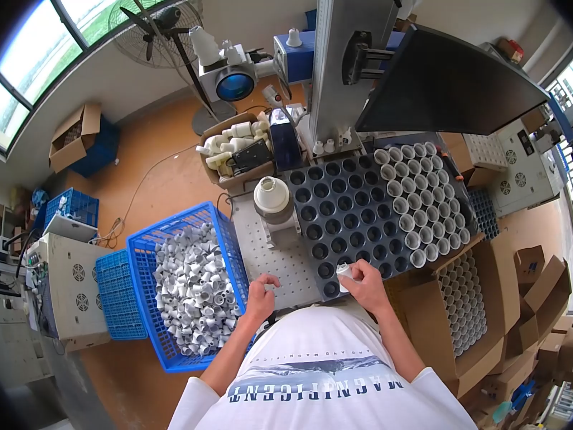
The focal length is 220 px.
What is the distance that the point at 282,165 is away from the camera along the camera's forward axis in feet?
3.073

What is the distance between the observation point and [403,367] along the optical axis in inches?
12.59

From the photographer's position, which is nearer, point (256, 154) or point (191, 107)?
point (256, 154)

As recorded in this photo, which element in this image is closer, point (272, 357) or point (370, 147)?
point (272, 357)

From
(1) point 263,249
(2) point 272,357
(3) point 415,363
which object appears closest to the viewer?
(2) point 272,357

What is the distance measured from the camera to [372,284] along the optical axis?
0.399 meters

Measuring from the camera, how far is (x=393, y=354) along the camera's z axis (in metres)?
0.337

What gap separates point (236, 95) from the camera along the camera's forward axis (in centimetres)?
42.9

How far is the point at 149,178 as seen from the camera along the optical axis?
1.652 metres

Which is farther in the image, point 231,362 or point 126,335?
point 126,335

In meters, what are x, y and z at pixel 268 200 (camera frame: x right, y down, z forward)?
(-0.031, -0.025, 0.374)

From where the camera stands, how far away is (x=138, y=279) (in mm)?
1030

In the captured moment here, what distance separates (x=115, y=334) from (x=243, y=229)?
1.361m

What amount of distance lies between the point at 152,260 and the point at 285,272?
3.886 ft

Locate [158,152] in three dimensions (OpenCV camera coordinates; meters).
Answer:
(-1.140, -0.566, 1.662)

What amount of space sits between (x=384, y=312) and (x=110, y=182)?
2446 mm

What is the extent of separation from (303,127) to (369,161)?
0.235 m

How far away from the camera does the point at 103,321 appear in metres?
1.026

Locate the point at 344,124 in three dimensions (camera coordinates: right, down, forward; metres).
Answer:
(0.162, -0.259, 0.574)

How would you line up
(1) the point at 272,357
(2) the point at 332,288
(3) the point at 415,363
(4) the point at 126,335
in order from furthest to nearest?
1. (4) the point at 126,335
2. (2) the point at 332,288
3. (3) the point at 415,363
4. (1) the point at 272,357

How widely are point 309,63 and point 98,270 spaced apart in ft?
5.635

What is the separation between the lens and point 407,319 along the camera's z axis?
730mm

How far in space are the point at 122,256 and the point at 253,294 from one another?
1256 mm
